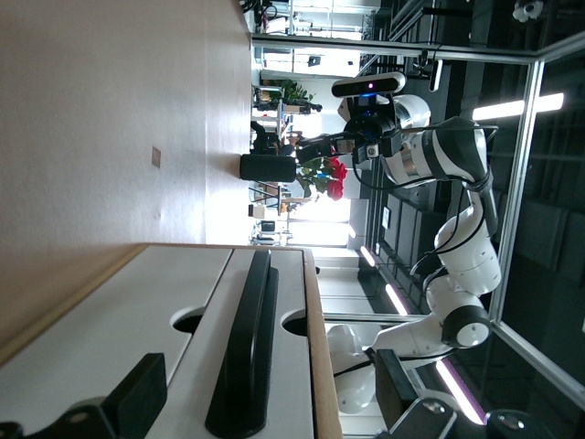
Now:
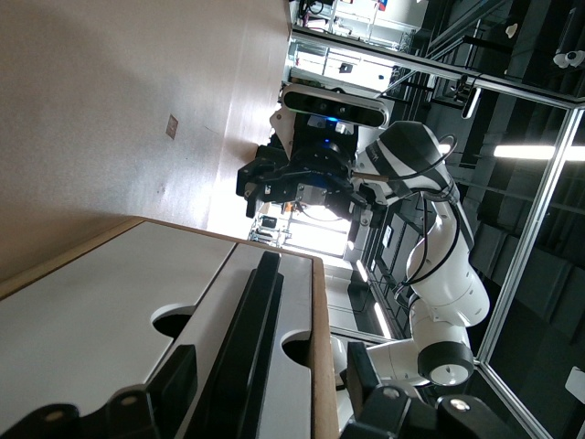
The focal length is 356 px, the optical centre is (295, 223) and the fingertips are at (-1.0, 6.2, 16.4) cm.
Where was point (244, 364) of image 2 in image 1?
[247, 337]
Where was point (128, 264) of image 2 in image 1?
[142, 284]
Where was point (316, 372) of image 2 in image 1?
[312, 338]
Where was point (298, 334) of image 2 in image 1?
[295, 313]
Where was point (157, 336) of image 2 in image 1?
[178, 334]
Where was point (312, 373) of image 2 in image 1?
[308, 340]
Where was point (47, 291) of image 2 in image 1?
[81, 316]
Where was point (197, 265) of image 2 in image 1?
[201, 273]
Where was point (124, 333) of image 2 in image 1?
[151, 337]
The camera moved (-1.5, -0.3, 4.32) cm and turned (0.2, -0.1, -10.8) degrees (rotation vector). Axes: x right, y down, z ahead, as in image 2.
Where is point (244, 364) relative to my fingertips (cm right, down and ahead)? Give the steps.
In image 1: (247, 337)
Lens distortion: small
Without the rotation = (247, 337) rotated by (-0.2, 0.1, 10.8) degrees = (227, 327)
Disparity in y = 327 - 364 = -37 px
Pixels from centre = 327 - 223 = 104 px
Depth = (focal length × move down - pixels from centre × move ahead) / disparity = (356 × (-0.3) - 104 × 4.32) / (-37) = (-106.8 - 449.28) / (-37) = -556.08 / (-37) = 15.0 cm
Right of the camera = (x - centre x) × depth / focal length = (244 - 295) × 15.0 / 356 = -2.1 cm
Down from the camera = (y - centre y) × depth / focal length = (364 - 223) × 15.0 / 356 = 5.9 cm
From the fingertips = (right, down, depth) - fingertips = (-2.1, 5.9, 15.0) - (-1.0, 6.2, 16.4) = (-1.1, -0.3, -1.4) cm
Would the fingertips close on that exact spot? yes
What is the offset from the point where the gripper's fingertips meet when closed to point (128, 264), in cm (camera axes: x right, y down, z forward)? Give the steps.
In image 1: (142, 284)
Lens distortion: small
Without the rotation = (142, 284) rotated by (-0.2, 0.1, 10.8) degrees = (134, 256)
Disparity in y = 256 - 264 = -8 px, too small to triangulate
Estimated depth ≈ 27.6 cm
Right of the camera ≈ -13.1 cm
Down from the camera ≈ 3.2 cm
From the fingertips = (right, down, depth) - fingertips = (-13.1, 3.2, 27.6) - (-1.0, 6.2, 16.4) = (-12.1, -3.0, 11.2) cm
Would the fingertips close on that exact spot? no
